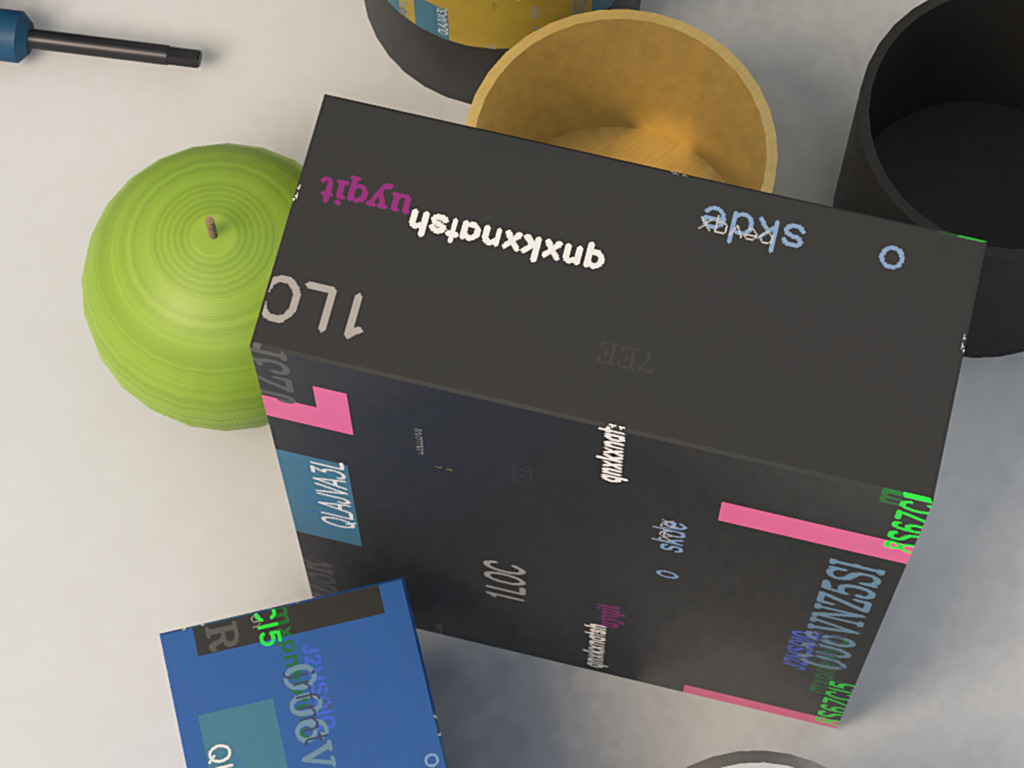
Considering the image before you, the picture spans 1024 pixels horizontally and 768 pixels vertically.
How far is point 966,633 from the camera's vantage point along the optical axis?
0.838m

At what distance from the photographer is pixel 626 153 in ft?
2.910

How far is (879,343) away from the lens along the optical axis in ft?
2.113

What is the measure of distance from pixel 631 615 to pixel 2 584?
0.637ft

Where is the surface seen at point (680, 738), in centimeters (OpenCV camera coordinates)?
(4.8, 10.1, 82.8)

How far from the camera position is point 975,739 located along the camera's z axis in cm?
82.8

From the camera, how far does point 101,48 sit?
35.11 inches

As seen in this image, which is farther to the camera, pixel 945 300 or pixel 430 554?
pixel 430 554

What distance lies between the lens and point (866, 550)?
0.673 meters

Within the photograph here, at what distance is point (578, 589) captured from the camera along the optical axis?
0.761m

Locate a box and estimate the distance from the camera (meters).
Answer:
(608, 404), 0.639 meters

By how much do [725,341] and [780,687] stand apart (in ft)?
0.606

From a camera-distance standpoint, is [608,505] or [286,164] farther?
[286,164]

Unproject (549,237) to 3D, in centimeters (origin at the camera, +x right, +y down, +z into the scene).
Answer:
(0.8, -3.3, 65.3)

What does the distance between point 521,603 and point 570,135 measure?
0.170 m

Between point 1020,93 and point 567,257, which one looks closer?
point 567,257

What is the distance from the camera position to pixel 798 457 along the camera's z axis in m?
0.635

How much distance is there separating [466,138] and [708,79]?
19.1cm
